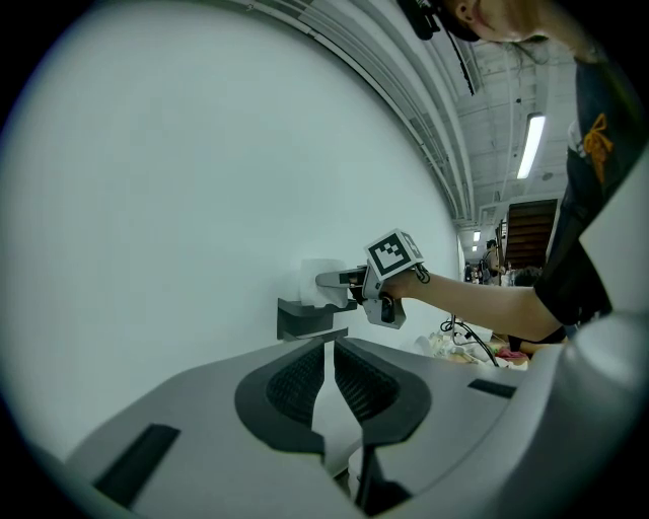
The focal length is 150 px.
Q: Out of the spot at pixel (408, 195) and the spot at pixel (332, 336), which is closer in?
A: The spot at pixel (332, 336).
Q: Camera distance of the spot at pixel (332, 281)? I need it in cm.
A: 28.8cm.
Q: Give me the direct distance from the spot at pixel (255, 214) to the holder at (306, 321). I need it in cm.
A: 27.5cm.
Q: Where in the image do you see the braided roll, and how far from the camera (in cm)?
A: Not found.
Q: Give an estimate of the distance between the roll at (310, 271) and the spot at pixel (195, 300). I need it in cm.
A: 23.0cm.
